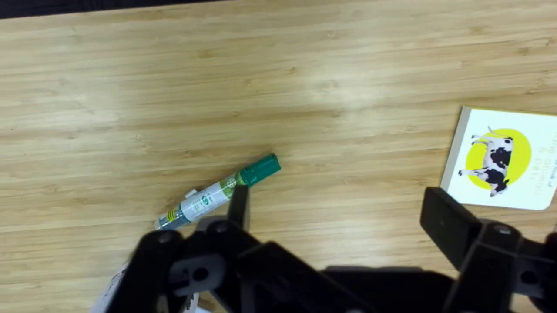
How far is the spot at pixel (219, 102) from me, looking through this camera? 28.4 cm
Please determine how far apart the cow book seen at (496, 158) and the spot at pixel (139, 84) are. 32.8 cm
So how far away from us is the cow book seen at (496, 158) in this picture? 29.3 cm
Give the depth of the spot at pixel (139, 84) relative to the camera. 27.8 cm
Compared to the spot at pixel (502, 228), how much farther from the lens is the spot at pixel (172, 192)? 19.4 cm
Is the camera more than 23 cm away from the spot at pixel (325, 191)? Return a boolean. True
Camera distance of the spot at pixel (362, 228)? 32.6 cm
